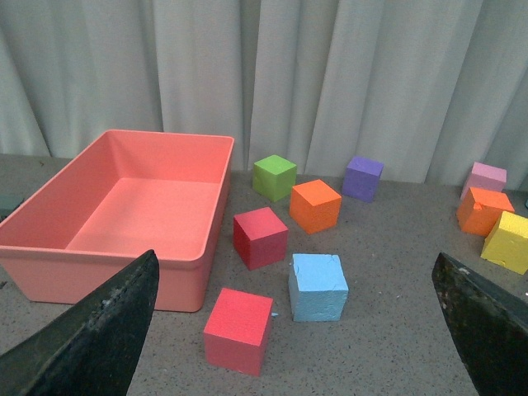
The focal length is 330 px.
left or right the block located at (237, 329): Left.
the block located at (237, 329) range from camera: 33 centimeters.
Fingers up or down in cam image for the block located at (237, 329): Down.
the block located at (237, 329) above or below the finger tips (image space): Below.
